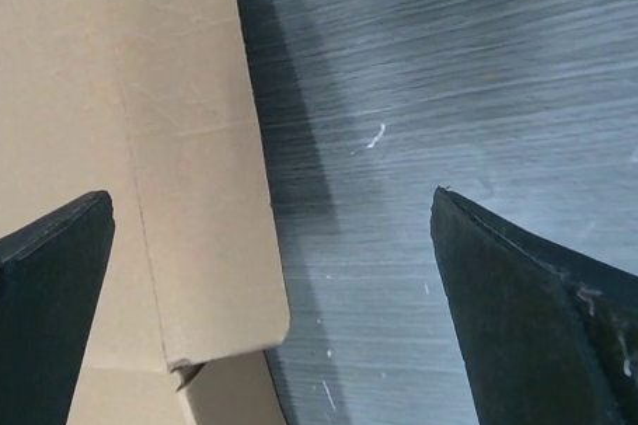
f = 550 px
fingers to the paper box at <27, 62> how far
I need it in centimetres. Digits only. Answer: 15.6
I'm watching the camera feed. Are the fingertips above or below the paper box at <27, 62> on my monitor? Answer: below
